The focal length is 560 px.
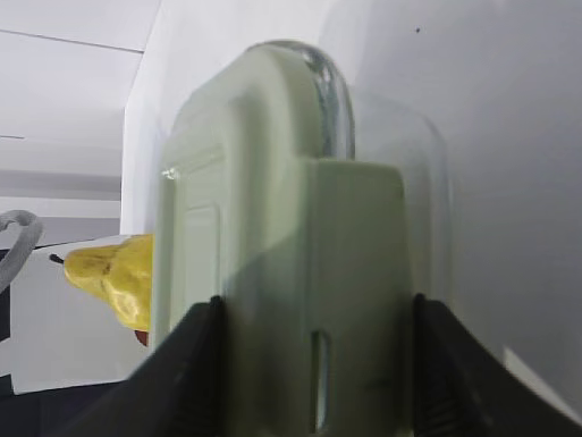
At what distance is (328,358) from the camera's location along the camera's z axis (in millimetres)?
102

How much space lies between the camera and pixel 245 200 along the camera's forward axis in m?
0.116

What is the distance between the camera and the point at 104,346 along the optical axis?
448 mm

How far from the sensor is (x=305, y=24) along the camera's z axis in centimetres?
24.5

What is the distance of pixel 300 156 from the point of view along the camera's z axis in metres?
0.107

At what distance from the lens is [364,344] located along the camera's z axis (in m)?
0.105

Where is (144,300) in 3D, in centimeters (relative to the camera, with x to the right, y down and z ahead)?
(-9.4, 5.2, 36.5)

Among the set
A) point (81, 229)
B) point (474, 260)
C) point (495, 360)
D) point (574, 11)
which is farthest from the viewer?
point (81, 229)

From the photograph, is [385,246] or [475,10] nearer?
[385,246]

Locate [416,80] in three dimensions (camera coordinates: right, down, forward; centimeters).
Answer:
(3.7, -4.1, 16.4)

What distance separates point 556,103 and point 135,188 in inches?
27.18

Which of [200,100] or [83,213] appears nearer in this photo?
[200,100]

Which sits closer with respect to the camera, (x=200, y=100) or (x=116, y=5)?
(x=200, y=100)

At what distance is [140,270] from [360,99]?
0.225m

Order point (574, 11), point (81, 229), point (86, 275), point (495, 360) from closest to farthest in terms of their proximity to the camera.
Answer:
point (495, 360) < point (574, 11) < point (86, 275) < point (81, 229)

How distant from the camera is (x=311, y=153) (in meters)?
0.107

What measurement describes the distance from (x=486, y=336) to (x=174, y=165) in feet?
0.335

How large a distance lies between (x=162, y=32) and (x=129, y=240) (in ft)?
0.974

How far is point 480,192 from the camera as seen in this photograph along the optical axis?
0.448 feet

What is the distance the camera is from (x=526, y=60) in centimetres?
12.3

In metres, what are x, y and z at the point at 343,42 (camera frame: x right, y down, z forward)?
(0.020, -0.067, 0.210)
